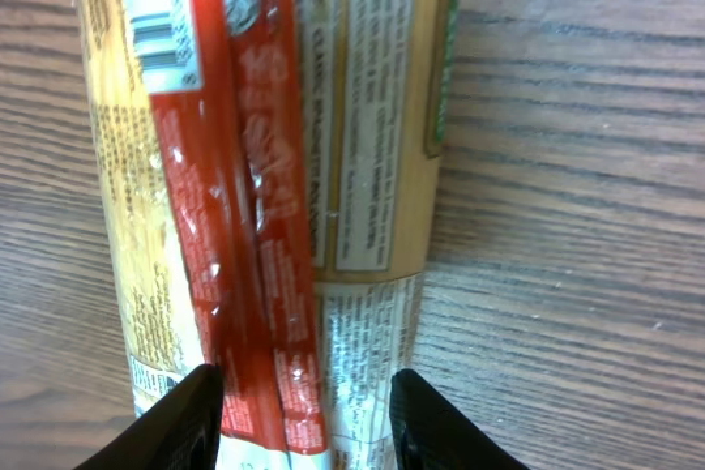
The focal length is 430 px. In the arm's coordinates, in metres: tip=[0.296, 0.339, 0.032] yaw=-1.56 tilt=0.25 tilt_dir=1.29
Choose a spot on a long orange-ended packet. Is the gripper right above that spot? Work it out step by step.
Long orange-ended packet: at (277, 98)
Where the gripper would land: (306, 388)
Error right in the image ≈ -0.005 m
Error up in the image ≈ 0.063 m
Image right, in the arm's axes = (cos(yaw), sin(yaw)) = (cos(-1.56), sin(-1.56)) = (0.011, -1.000)
Image up, in the arm's axes = (-sin(yaw), cos(yaw)) = (1.000, 0.011)
Move = error right × image right + error up × image up = -0.005 × (0.011, -1.000) + 0.063 × (1.000, 0.011) = (0.063, 0.006) m
Target = tip + move = (0.296, 0.339) + (0.063, 0.006) = (0.359, 0.345) m
Distance to move = √(0.063² + 0.006²) = 0.063 m
Lined up (within 0.02 m)? 0.063 ≥ 0.02, so no
